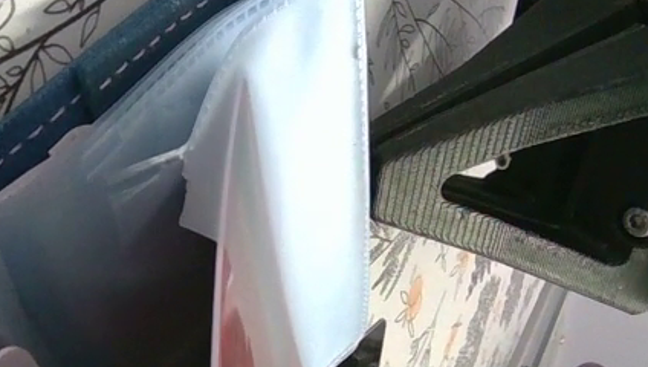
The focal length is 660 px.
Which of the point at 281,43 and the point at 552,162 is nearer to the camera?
the point at 281,43

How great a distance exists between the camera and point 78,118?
0.229ft

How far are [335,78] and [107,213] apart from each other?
44 millimetres

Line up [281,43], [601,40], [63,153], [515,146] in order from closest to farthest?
[63,153]
[281,43]
[515,146]
[601,40]

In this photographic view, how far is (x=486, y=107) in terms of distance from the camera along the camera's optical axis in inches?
5.51

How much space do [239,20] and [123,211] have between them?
0.028 m

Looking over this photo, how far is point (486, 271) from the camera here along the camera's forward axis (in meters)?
0.323

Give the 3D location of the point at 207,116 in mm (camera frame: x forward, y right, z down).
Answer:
(82, -15, -8)

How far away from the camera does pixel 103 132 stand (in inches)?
2.77

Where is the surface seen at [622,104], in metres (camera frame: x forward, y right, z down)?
(0.141, 0.058, -0.015)

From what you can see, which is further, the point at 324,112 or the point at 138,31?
the point at 324,112

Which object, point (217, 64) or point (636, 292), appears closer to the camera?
point (217, 64)

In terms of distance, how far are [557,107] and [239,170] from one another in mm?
76

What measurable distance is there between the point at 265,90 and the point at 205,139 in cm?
1.2

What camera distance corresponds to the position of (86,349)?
0.080 m

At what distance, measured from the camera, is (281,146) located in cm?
9.8

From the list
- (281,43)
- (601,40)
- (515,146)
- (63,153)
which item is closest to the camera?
(63,153)

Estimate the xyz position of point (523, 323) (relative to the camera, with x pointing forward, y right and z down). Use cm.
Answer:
(50.1, 14.1, 10.1)

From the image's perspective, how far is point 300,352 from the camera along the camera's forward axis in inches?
5.09

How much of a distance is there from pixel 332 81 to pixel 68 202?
0.048 meters

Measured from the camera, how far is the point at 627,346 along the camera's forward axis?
74.0 cm

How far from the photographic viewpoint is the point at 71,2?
6.9cm
